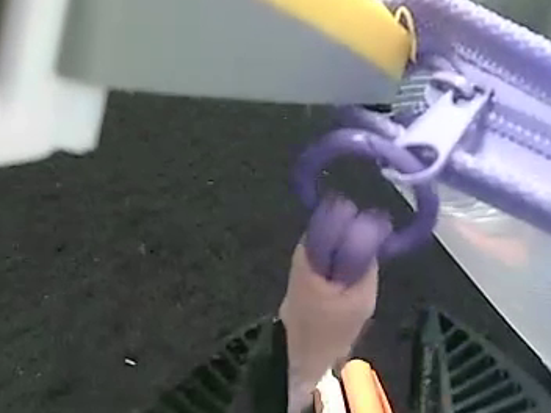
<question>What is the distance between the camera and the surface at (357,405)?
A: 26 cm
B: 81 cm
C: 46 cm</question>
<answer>A</answer>
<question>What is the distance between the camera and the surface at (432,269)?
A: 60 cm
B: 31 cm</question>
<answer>B</answer>
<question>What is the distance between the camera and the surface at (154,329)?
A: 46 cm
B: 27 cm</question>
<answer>B</answer>
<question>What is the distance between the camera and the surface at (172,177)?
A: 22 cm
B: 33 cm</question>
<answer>B</answer>
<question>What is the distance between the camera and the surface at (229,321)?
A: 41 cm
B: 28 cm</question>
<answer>B</answer>
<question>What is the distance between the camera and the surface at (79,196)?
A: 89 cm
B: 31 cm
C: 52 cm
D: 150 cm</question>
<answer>B</answer>
